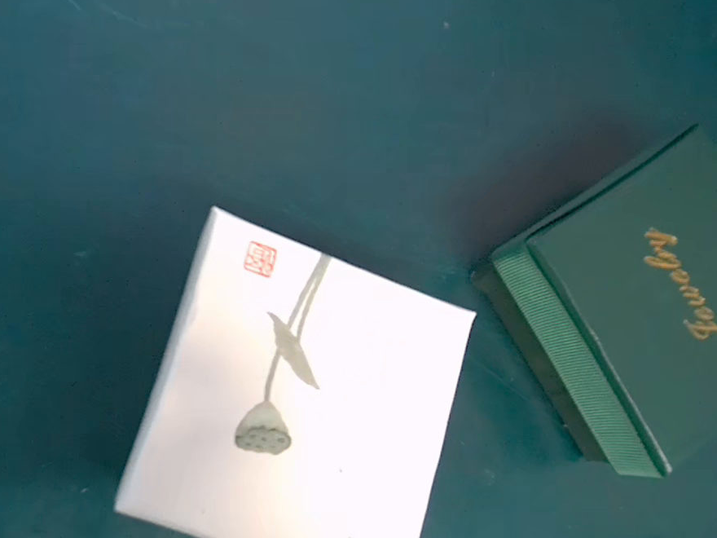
distance camera the white lotus-print box located at <298, 409>
I need it in millimetres. Number only. Answer: 158
how far the white lotus-print box located at <298, 409> from point <191, 482>
I need it in millimetres. Number only. Answer: 37
camera to point <222, 282> distance pls
I need it in millimetres. Number only. Answer: 157
Need depth of point <144, 362> from the camera. I need it in millimetres. Number only. Answer: 175
